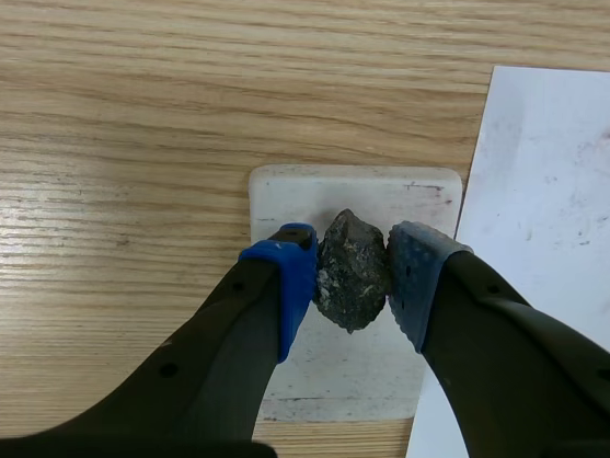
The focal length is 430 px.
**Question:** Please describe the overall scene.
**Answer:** A gripper with black arms and blue tips holds a dark, rough, rock-like piece above a whitish square plate with rounded corners. The plate rests on a light wooden surface, and a white sheet with faint smudges lies to the right.

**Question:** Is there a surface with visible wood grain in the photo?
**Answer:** Yes, the surface in the background has a visible wood grain.

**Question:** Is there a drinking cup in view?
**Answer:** No, there is not.

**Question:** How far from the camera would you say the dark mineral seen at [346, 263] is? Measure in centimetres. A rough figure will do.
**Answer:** 13 cm.

